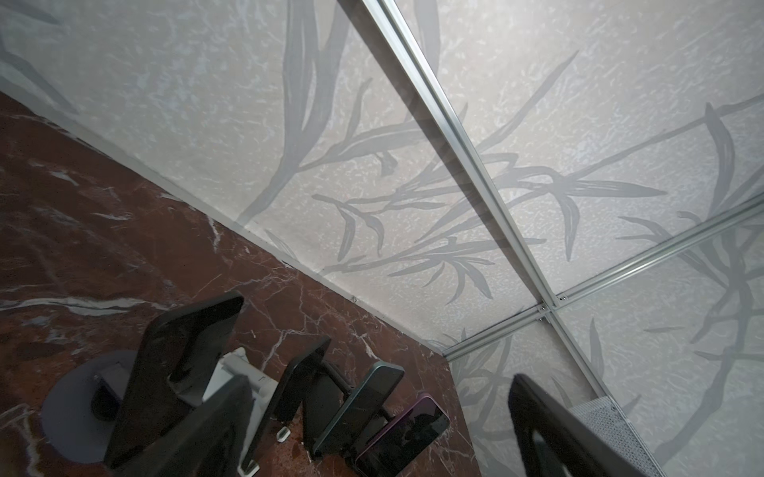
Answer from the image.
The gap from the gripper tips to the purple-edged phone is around 388 mm.
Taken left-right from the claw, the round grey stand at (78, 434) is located 248 mm left.
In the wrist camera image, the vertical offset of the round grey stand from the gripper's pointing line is 147 mm down.
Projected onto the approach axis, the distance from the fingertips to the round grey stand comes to 70 mm.
